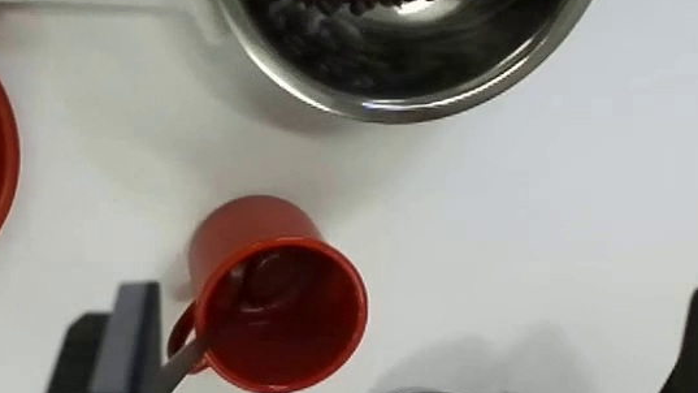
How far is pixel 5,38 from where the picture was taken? 48.6 cm
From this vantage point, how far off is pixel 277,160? 54.9 cm
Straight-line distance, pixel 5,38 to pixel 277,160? 16.5 cm
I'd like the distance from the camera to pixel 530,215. 60.3 cm
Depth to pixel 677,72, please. 59.2 cm
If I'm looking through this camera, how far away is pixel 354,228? 57.7 cm
